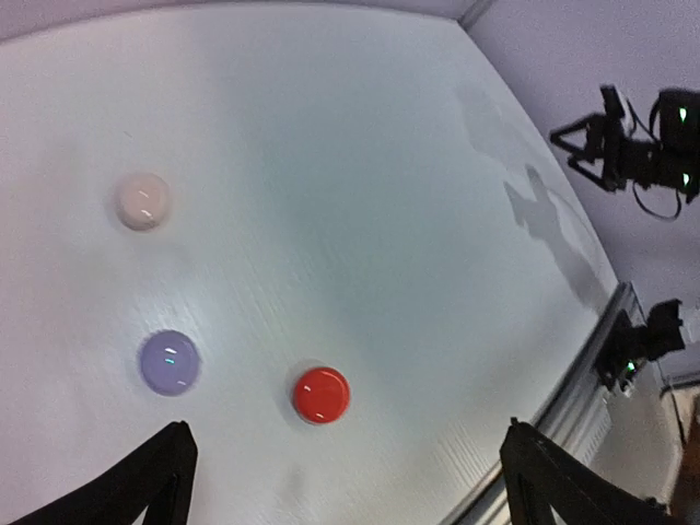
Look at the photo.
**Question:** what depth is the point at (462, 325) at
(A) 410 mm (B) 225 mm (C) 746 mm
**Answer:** A

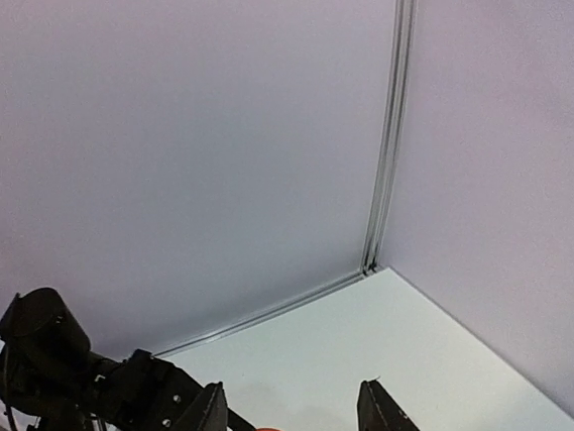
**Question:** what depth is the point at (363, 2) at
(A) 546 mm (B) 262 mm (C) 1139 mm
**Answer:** A

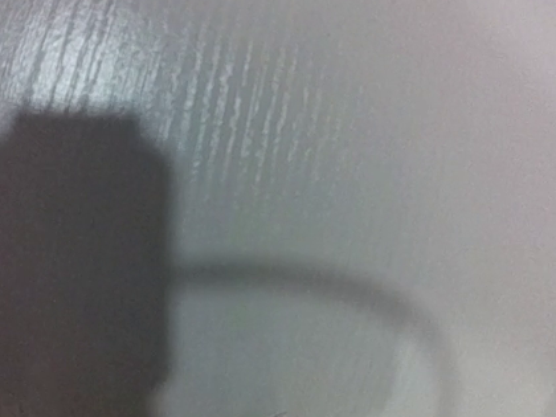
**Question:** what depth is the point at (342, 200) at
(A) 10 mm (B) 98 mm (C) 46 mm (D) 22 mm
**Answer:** B

